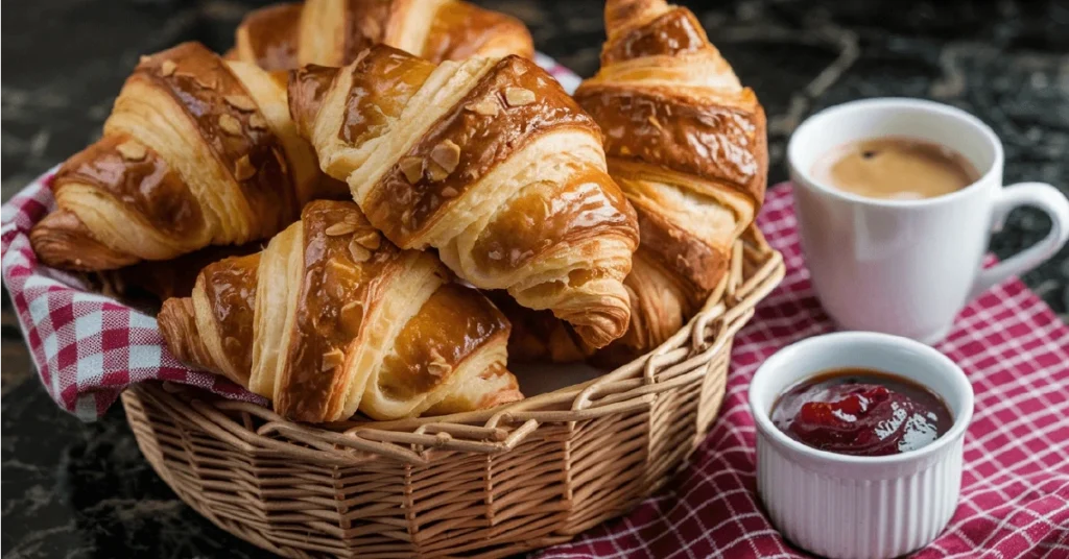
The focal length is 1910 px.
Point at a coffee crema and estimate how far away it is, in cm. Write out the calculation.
Location: (895, 168)
Opposite edges: (813, 166), (978, 172)
Apparent size = sqrt((978 - 813)^2 + (172 - 166)^2) = 165 px
Real size: about 6.9 cm
Depth = focal length * real size / apparent size = 1910 * 6.9 / 165 = 79.9 cm
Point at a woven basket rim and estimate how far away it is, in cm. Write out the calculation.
Location: (504, 419)
Opposite edges: (141, 392), (783, 274)
Apparent size = sqrt((783 - 141)^2 + (392 - 274)^2) = 653 px
Real size: about 22.7 cm
Depth = focal length * real size / apparent size = 1910 * 22.7 / 653 = 66.4 cm
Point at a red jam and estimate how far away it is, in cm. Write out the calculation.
Location: (861, 414)
Opposite edges: (771, 410), (951, 418)
Apparent size = sqrt((951 - 771)^2 + (418 - 410)^2) = 180 px
Real size: about 6.4 cm
Depth = focal length * real size / apparent size = 1910 * 6.4 / 180 = 67.9 cm
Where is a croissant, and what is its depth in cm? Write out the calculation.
Location: (345, 325)
Opposite edges: (168, 299), (504, 350)
Apparent size = sqrt((504 - 168)^2 + (350 - 299)^2) = 340 px
Real size: about 11.7 cm
Depth = focal length * real size / apparent size = 1910 * 11.7 / 340 = 65.7 cm
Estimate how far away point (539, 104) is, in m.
0.663
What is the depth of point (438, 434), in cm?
64.1
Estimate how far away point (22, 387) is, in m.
0.814
